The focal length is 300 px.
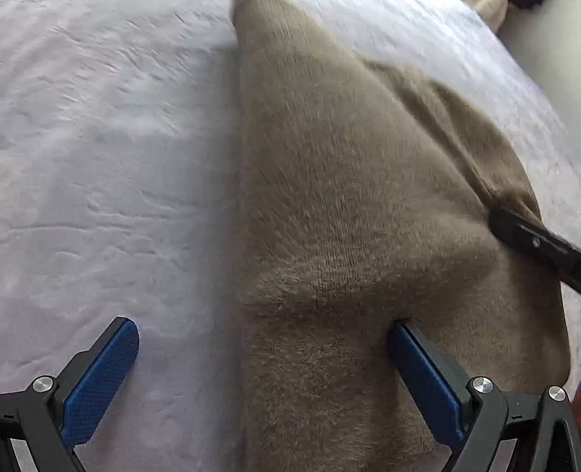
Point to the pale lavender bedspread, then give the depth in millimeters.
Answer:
(39, 143), 111 millimeters

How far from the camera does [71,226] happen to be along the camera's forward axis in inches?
4.08

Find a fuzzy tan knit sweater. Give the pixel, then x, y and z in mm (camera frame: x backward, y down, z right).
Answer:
(358,202), at (-111, -12, 25)

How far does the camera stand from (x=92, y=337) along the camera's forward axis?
0.298 ft

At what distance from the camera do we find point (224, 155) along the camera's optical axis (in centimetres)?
14.0

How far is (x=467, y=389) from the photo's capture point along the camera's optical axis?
6.8 cm

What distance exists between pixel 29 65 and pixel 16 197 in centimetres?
11.4

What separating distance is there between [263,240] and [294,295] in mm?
23

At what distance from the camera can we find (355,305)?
10.1 cm

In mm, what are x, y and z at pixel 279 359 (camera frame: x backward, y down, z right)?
(-93, 40, -3)

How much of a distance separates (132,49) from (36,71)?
7.0 centimetres

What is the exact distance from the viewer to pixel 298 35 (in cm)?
14.3

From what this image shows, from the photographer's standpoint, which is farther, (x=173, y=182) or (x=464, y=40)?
(x=464, y=40)

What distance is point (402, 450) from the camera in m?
0.091

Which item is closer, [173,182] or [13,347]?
[13,347]

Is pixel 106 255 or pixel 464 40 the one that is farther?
pixel 464 40

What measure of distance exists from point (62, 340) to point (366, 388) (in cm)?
11.4

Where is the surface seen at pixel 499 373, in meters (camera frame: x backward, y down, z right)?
(-0.123, 0.073, 0.115)

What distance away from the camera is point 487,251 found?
133 millimetres
